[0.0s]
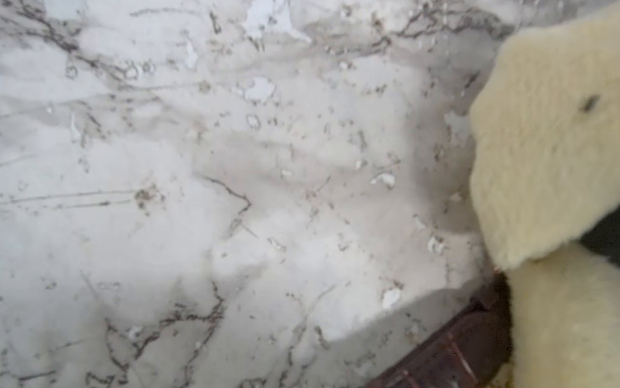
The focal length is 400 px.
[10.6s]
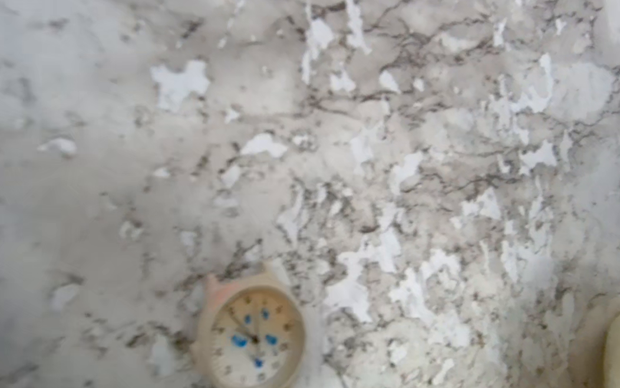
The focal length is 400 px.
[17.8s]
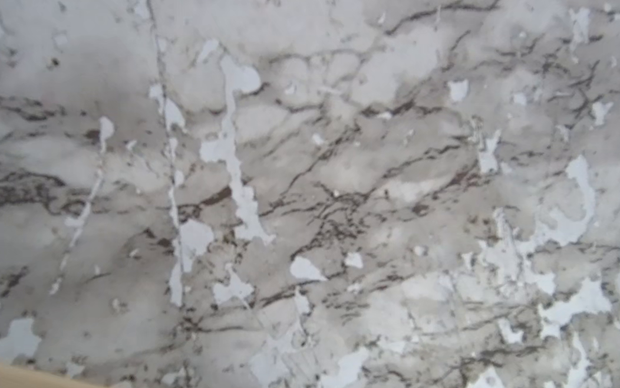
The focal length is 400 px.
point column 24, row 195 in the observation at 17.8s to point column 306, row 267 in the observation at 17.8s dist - 3 in
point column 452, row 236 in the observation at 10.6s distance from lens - 6 in
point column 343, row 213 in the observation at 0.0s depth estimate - 5 in
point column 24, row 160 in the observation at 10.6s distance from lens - 3 in
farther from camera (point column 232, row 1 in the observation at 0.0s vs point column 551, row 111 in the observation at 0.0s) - point column 232, row 1 in the observation at 0.0s
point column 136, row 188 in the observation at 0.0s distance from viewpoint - 4 in
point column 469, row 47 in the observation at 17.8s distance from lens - 5 in
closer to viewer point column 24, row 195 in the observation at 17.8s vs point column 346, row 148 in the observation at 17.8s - point column 24, row 195 in the observation at 17.8s
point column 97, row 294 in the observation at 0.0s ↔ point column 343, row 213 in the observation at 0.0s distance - 3 in
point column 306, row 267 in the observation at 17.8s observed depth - 4 in
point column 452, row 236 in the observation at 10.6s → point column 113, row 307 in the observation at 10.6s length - 5 in
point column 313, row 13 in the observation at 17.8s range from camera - 4 in
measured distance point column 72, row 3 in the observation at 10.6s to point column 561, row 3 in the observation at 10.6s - 8 in
